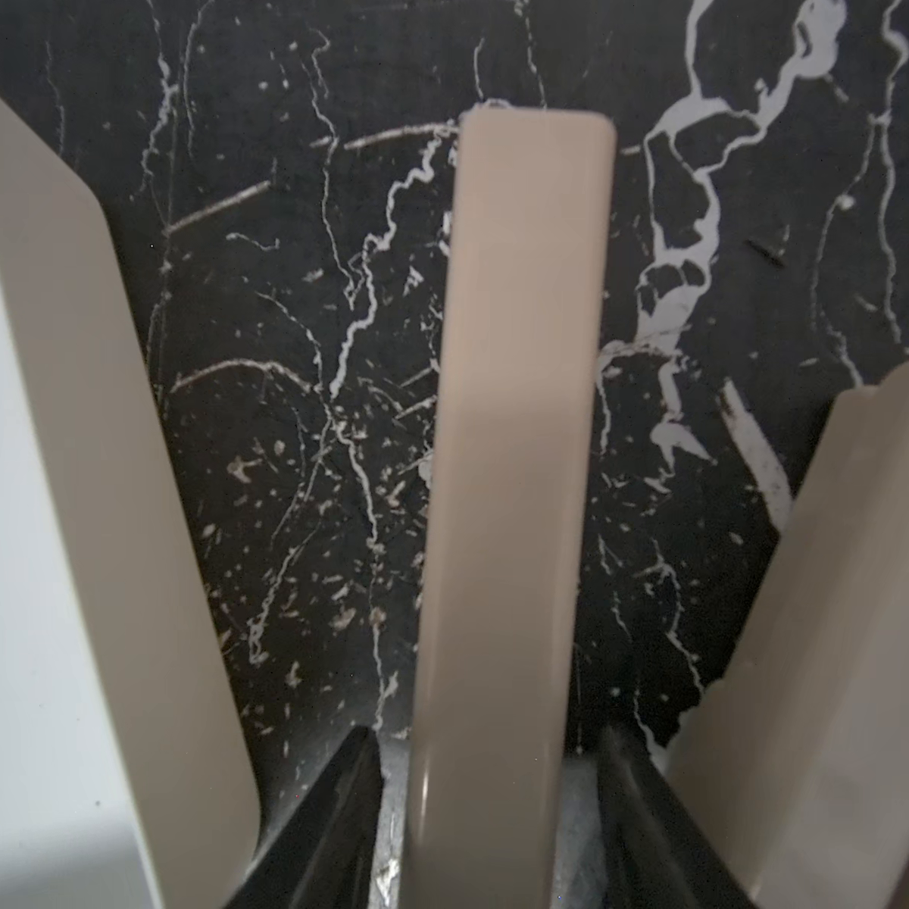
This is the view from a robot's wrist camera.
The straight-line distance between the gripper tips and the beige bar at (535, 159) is 10 centimetres.
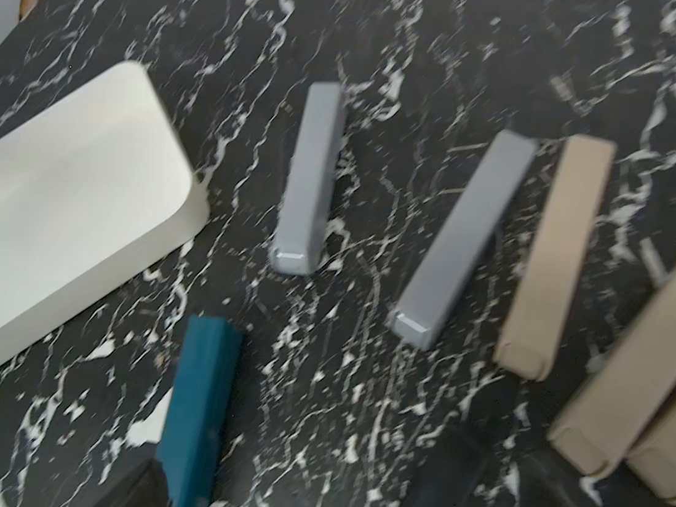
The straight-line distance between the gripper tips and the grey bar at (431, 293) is 16 centimetres.
